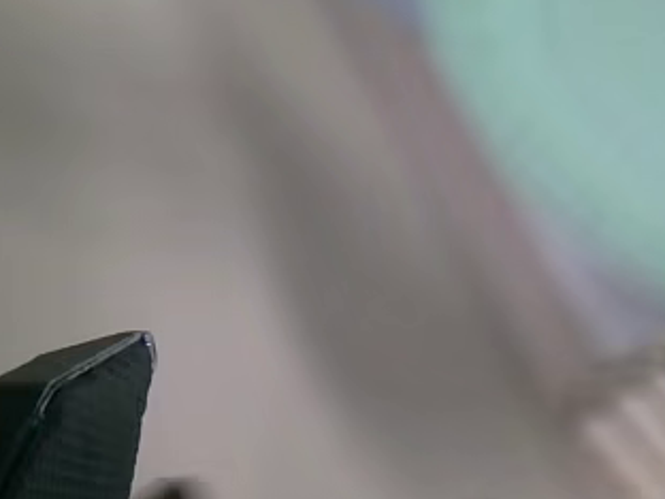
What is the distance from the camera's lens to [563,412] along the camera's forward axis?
535 millimetres

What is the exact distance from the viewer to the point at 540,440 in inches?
19.04

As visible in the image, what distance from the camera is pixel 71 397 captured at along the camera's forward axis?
77 mm

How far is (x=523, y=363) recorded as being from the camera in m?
0.539

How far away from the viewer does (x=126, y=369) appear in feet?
0.315

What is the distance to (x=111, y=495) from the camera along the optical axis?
0.288 ft
